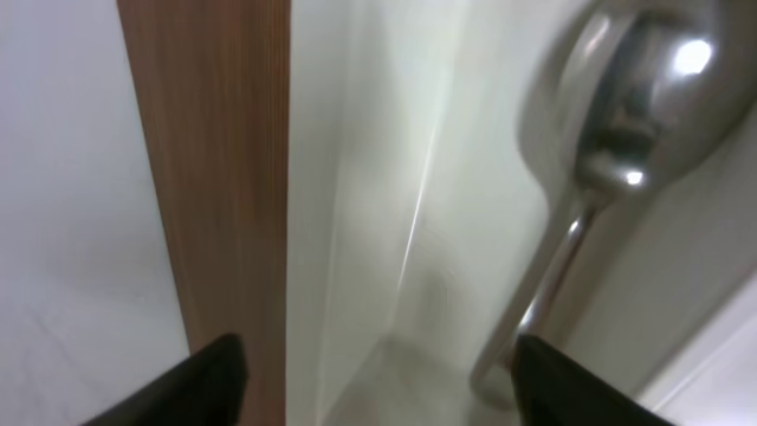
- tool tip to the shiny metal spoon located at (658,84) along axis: 30mm
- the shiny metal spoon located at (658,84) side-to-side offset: Right by 72mm
